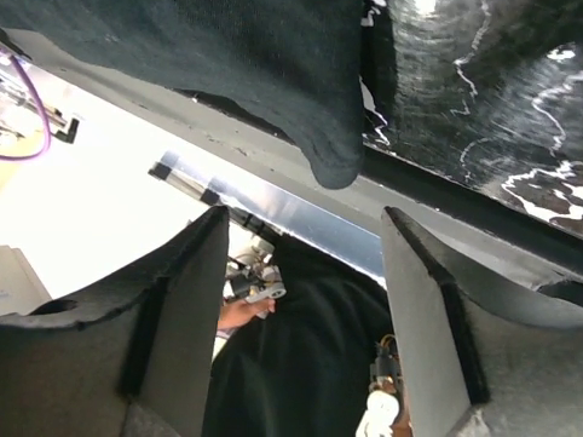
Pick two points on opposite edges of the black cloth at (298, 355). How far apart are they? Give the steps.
Physical size ~ 27.1 cm
Endpoints: (235, 334), (369, 379)
Size in the image = sqrt((369 - 235)**2 + (379 - 334)**2) = 141 px
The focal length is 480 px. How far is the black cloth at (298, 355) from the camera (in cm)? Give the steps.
Depth = focal length * physical size / size in the image = 480 * 27.1 / 141 = 92.3 cm
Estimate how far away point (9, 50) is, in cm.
40.3
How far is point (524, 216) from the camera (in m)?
0.183
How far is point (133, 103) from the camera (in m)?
0.347
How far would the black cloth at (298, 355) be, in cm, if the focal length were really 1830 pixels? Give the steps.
Depth = focal length * physical size / size in the image = 1830 * 27.1 / 141 = 351.7 cm
